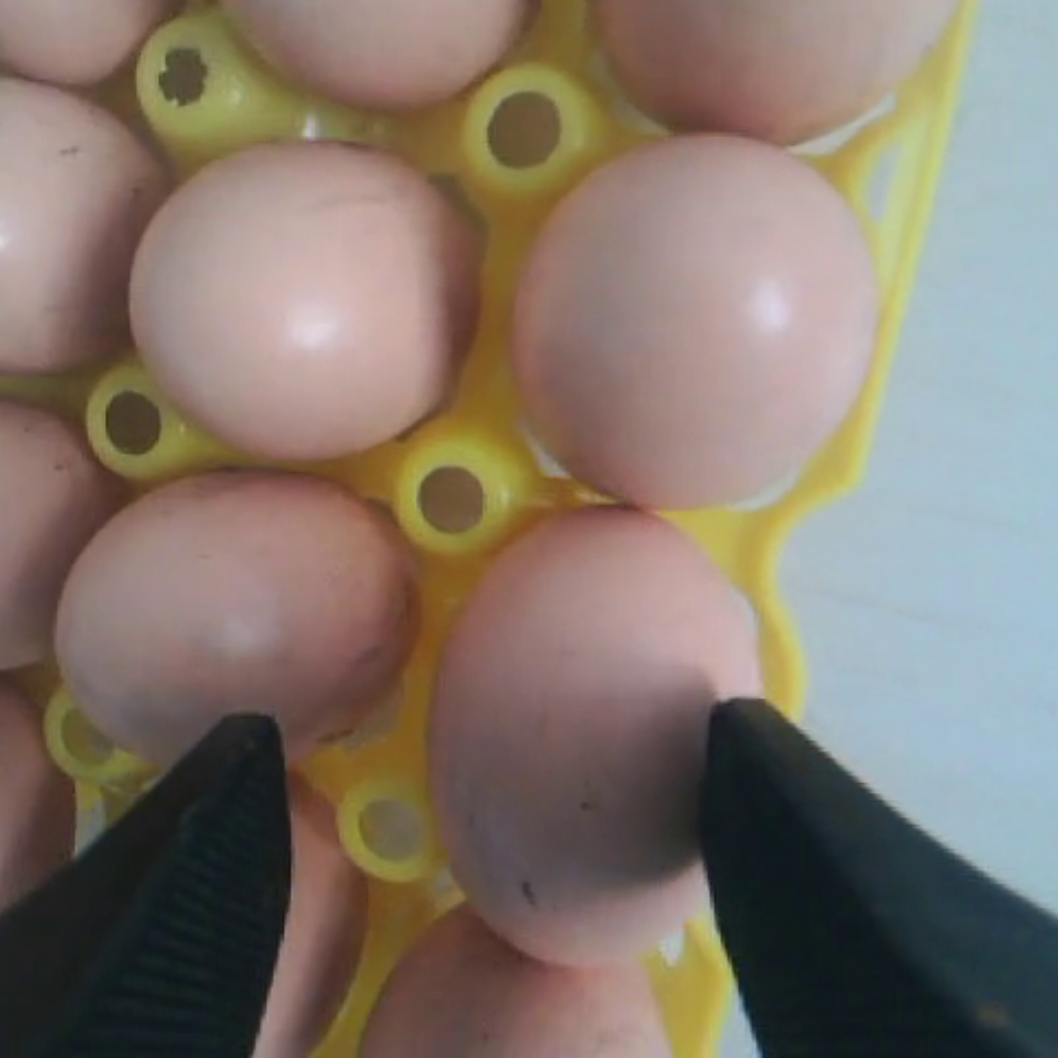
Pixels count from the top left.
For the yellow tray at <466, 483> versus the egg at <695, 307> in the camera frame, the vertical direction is down.
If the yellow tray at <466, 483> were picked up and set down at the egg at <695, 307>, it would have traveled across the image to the right.
